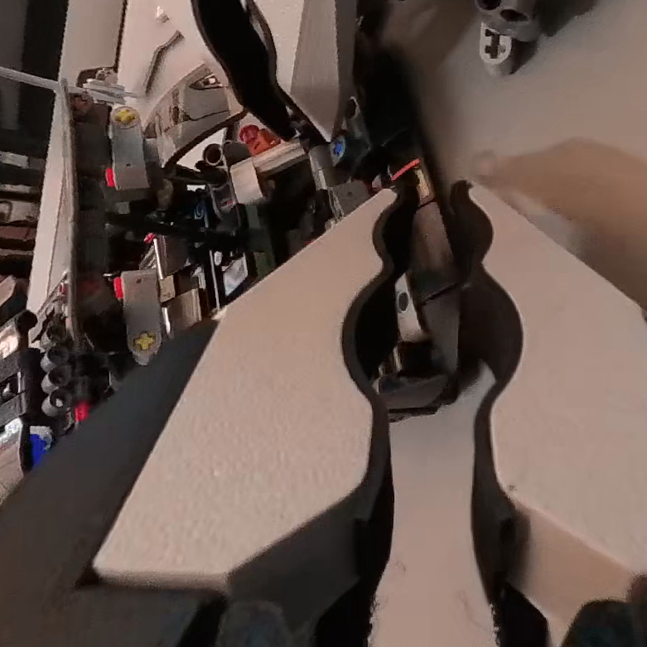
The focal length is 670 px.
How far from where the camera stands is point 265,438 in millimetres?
81

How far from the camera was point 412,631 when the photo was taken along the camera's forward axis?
18.1 cm

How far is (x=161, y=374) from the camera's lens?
0.299 ft

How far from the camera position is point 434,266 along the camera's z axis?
16.6 centimetres

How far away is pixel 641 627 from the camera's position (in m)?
0.060

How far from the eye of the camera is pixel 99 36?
474mm

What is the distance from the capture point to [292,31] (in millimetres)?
153
